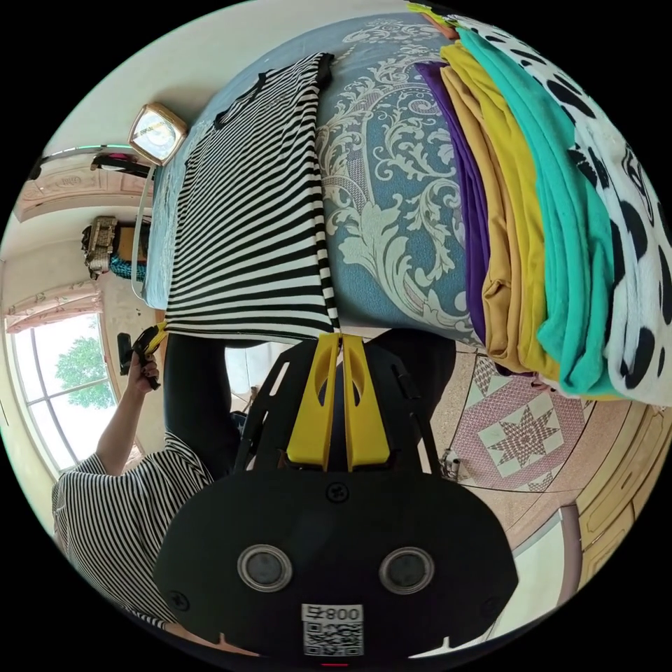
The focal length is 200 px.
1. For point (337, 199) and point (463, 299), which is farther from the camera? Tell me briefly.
Checking point (337, 199) against point (463, 299), the farther from the camera turns out to be point (337, 199).
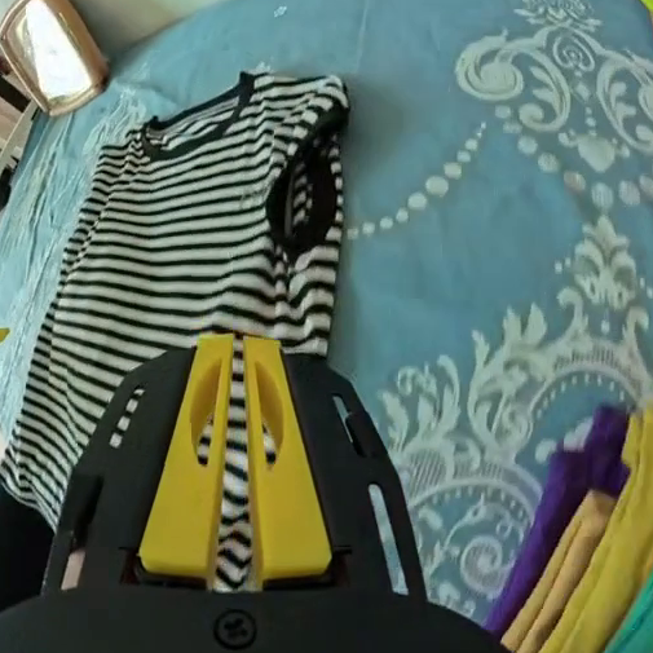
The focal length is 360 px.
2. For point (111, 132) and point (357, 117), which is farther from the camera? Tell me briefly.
Checking point (111, 132) against point (357, 117), the farther from the camera turns out to be point (111, 132).
